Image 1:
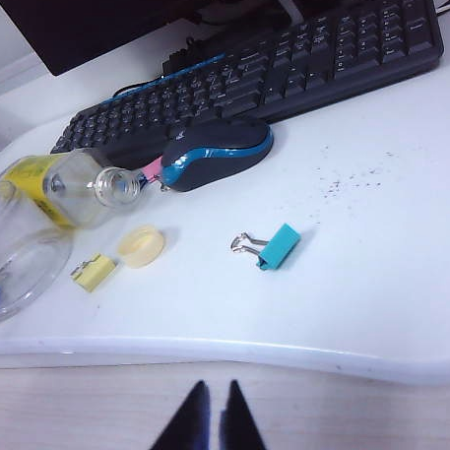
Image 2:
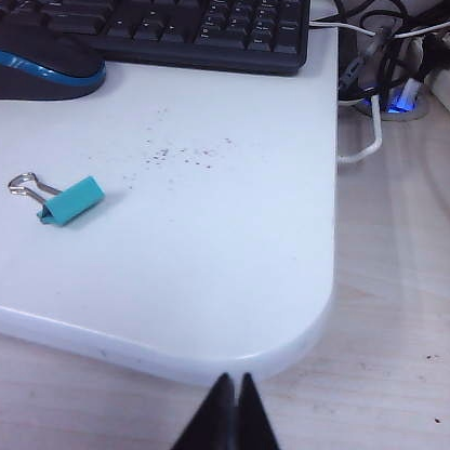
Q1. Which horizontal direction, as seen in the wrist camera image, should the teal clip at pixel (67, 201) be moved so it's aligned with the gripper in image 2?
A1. right

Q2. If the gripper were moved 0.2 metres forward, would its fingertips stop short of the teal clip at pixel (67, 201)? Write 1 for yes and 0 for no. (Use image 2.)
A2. 0

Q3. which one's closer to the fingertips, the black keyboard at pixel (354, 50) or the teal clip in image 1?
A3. the teal clip

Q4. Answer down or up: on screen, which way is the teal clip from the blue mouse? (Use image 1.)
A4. down

